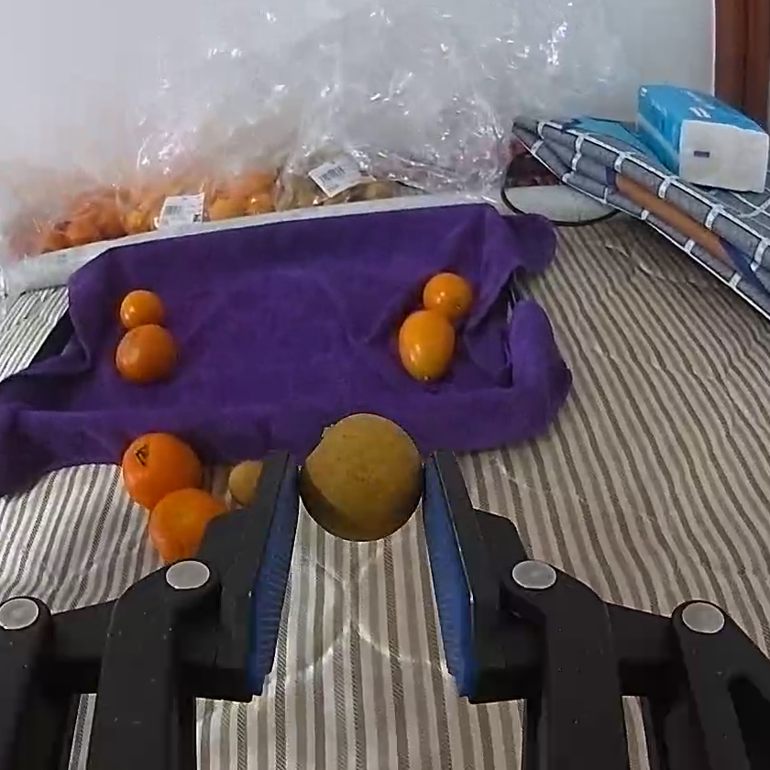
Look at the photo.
What's the minimum gripper opening that fits around the brownish-yellow round fruit? -> ~24 mm
Straight-line distance, the brownish-yellow round fruit at x=361, y=478 to the blue tissue pack at x=703, y=146? -> ~433 mm
The folded checked cloth at x=763, y=242 from the towel at x=295, y=306, distance? -> ~326 mm
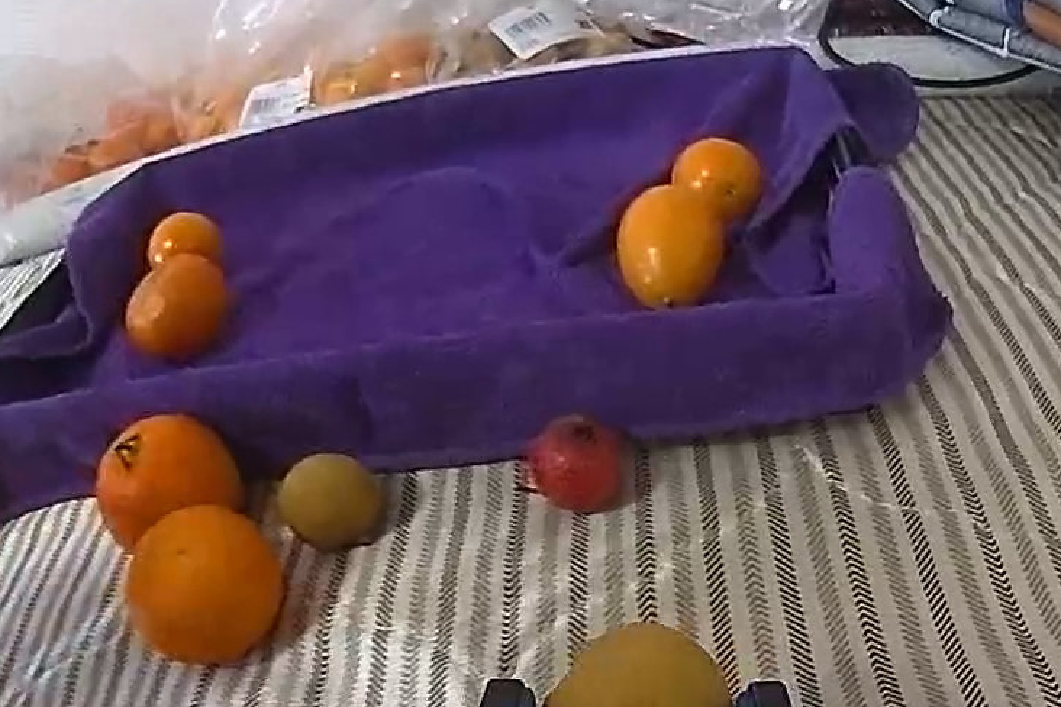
What's the minimum gripper opening that fits around the red fruit at x=577, y=459? -> ~26 mm
Straight-line distance, the red fruit at x=577, y=459 to the greenish fruit at x=329, y=496? -> ~65 mm
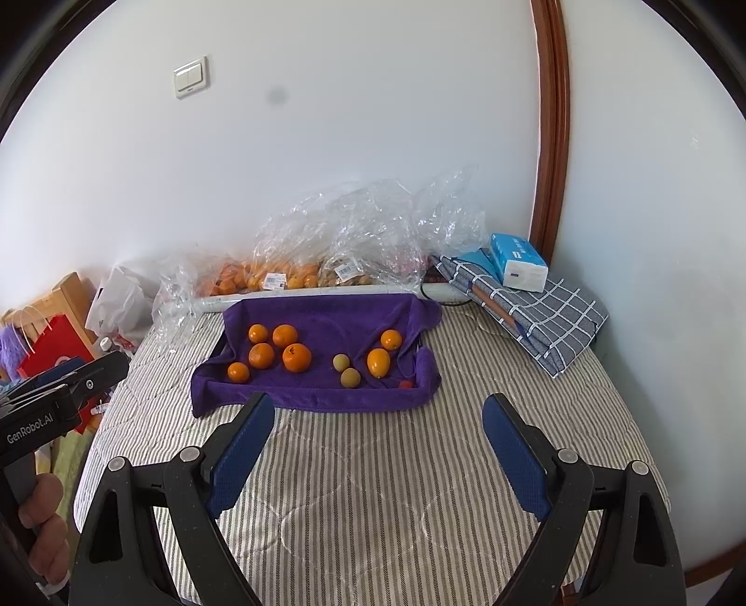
What's the minimum gripper opening that fits around the largest? -> ~44 mm
Straight-line distance, the blue tissue box at x=518, y=268 to the purple towel at x=327, y=313? -> ~355 mm
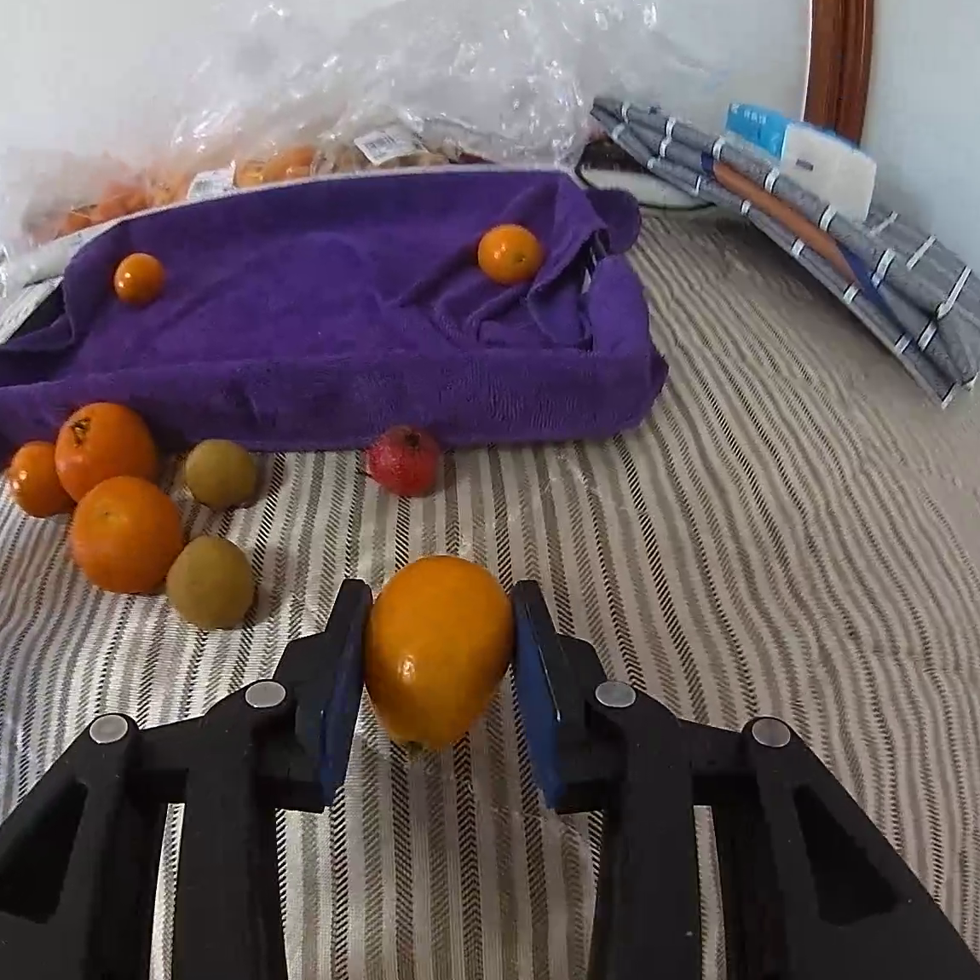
What's the minimum gripper opening that fits around the smooth yellow-orange fruit? -> ~29 mm
Straight-line distance, the purple towel at x=346, y=325 to the smooth yellow-orange fruit at x=437, y=649? -> ~180 mm
